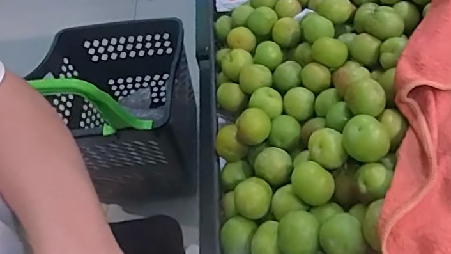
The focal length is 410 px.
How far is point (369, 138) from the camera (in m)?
0.370
